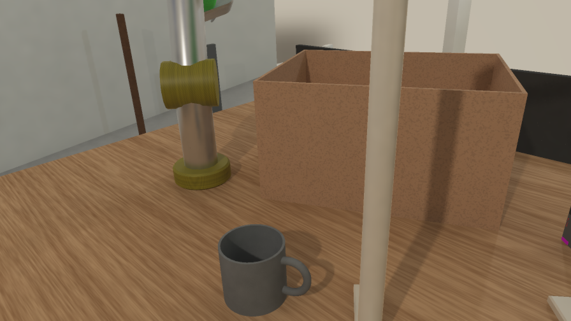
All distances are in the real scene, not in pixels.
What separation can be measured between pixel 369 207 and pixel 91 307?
0.38 m

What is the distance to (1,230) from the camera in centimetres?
69.6

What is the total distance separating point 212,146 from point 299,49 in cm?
75.3

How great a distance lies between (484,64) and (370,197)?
1.950 feet

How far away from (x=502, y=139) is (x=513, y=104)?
5.3cm

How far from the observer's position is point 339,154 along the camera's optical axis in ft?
2.23

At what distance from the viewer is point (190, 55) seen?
0.74 m

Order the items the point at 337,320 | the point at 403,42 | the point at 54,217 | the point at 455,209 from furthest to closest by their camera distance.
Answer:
the point at 54,217, the point at 455,209, the point at 337,320, the point at 403,42

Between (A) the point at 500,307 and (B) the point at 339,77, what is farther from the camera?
(B) the point at 339,77

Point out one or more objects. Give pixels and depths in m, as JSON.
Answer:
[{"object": "mug", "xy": [260, 278], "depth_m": 0.479}]

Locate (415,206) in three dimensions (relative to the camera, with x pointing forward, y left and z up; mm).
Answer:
(673, -212, -74)

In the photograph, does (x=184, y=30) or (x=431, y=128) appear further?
(x=184, y=30)

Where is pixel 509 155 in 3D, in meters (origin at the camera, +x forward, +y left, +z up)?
(0.594, -0.323, 0.007)

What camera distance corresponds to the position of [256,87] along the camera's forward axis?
26.69 inches

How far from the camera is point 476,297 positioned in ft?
1.70

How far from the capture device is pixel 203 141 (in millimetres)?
787

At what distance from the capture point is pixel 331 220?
0.69m

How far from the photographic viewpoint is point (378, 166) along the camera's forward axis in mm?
360
